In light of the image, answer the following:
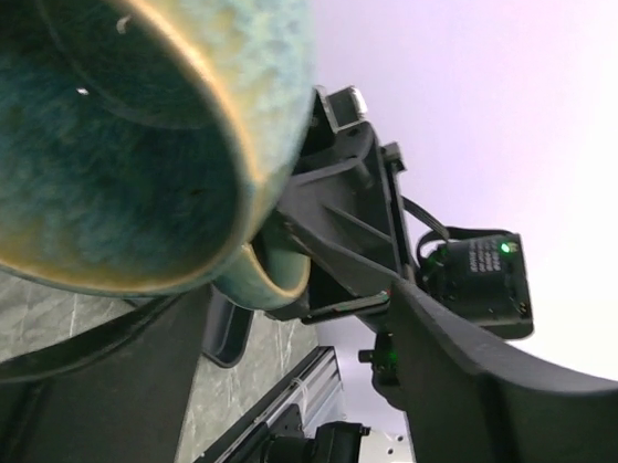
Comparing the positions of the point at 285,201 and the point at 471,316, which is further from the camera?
the point at 471,316

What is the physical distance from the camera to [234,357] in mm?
529

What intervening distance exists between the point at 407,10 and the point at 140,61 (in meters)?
0.707

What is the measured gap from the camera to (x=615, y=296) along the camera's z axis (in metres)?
0.649

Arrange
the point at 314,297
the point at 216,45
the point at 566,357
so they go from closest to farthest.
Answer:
the point at 216,45 → the point at 314,297 → the point at 566,357

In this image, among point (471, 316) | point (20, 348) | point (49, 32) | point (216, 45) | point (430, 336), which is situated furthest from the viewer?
point (20, 348)

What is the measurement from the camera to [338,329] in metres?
0.839

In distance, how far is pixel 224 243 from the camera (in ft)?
0.336

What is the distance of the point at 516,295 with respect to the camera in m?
0.248

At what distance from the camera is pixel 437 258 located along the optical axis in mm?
271

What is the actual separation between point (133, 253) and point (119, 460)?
5.2cm

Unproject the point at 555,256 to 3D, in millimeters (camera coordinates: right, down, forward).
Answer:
(392, 40, 677)

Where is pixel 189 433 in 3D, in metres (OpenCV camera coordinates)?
(-0.129, 0.219, 0.465)

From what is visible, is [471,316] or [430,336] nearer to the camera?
[430,336]

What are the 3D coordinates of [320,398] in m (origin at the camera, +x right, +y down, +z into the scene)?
(0.020, 0.297, 0.766)

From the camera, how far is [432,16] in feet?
2.312

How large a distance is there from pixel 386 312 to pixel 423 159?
1.699 ft

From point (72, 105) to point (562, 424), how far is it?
0.466 ft

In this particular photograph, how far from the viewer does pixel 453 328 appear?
0.313 feet

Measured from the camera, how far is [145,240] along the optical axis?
0.120 meters

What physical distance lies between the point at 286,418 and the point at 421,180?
44.1 cm

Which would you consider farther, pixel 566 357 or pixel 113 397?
pixel 566 357

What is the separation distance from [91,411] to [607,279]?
0.762 meters
